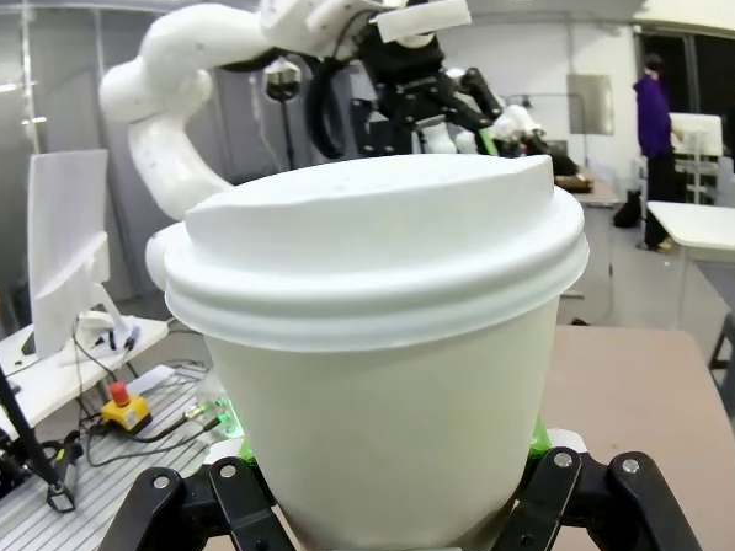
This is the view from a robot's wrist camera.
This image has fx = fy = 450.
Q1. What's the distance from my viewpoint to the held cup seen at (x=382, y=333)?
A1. 58 millimetres.

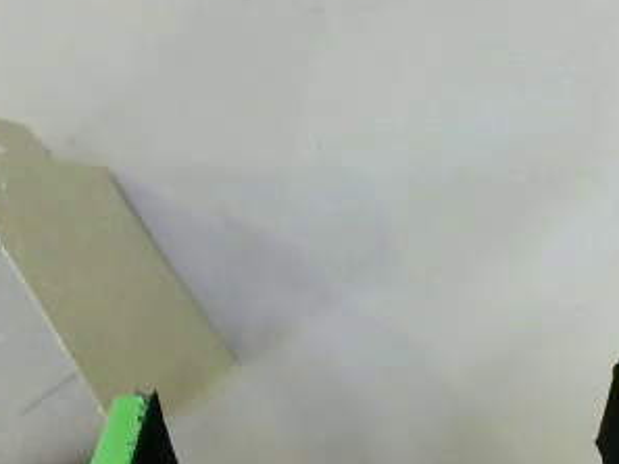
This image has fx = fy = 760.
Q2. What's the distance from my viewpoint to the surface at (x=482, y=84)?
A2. 233 millimetres.

